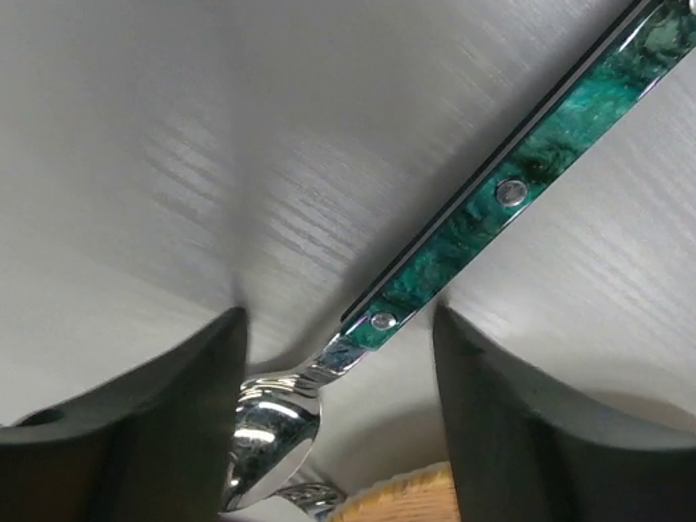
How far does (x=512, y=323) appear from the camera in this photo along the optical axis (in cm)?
15.0

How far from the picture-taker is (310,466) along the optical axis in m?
0.21

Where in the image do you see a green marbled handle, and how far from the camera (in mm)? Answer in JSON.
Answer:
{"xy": [551, 140], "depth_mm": 99}

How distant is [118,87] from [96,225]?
0.128 feet

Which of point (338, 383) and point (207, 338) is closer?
point (207, 338)

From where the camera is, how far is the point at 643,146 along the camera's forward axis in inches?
4.28

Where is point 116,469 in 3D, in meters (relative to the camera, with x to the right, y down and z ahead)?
(-0.028, 0.026, 0.064)

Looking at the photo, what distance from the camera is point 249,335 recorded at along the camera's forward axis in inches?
5.93

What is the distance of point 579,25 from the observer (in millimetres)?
92

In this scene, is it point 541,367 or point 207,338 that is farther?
point 541,367

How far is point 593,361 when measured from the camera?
16.1 cm

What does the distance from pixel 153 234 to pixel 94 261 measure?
0.02 meters

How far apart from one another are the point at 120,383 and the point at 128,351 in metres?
0.08

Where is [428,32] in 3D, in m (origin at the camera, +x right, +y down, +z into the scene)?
(0.015, -0.042, 0.093)

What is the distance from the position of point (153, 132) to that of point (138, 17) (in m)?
0.02

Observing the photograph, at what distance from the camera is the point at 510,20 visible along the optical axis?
0.09 m

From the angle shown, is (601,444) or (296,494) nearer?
(601,444)

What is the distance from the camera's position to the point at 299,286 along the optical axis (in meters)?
0.14
